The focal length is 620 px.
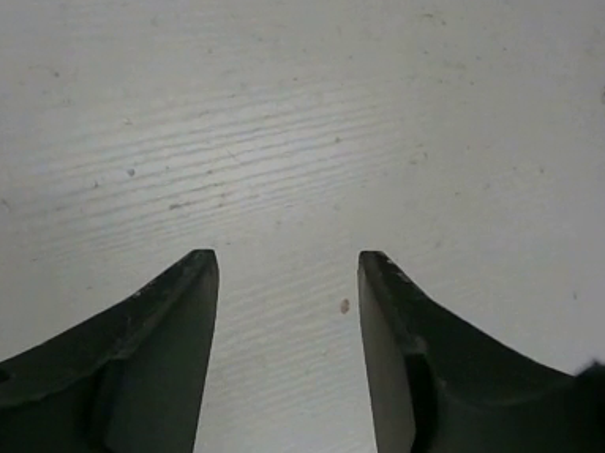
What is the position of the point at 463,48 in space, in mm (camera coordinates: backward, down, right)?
(-297, -88, 79)

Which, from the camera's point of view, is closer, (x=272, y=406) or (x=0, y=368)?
(x=0, y=368)

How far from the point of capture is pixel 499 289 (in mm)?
283

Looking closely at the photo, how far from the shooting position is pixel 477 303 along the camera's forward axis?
276mm

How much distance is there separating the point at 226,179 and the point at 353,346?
0.084 m

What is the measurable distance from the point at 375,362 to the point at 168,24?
166 millimetres

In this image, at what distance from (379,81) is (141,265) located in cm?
13.3

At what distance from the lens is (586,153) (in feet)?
1.046

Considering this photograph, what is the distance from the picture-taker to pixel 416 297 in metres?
0.110

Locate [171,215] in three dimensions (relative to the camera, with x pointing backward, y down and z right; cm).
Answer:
(-22.9, -0.4, -4.9)

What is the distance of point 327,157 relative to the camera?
25.8 cm

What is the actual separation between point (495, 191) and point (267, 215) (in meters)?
0.115

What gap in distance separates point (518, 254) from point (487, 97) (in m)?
0.078

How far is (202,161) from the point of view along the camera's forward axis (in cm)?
23.7

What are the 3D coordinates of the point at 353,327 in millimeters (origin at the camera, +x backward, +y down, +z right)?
(-251, 40, 20)

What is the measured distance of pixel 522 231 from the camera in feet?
0.960

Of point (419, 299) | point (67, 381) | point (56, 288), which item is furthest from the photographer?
point (56, 288)

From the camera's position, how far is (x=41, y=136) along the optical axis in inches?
8.47

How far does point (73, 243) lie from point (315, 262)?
0.092 meters

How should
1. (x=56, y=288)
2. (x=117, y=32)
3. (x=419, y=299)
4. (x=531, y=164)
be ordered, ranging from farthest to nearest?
(x=531, y=164)
(x=117, y=32)
(x=56, y=288)
(x=419, y=299)

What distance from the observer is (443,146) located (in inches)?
11.13

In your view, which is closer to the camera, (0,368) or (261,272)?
(0,368)

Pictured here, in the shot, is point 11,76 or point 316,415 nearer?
point 11,76
